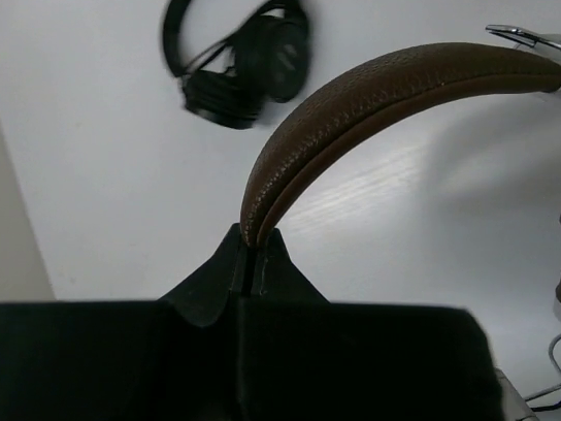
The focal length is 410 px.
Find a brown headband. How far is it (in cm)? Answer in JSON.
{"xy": [397, 82], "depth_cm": 10.6}
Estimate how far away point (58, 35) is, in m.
0.511
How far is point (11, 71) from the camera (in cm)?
56.2
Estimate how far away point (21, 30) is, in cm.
54.6
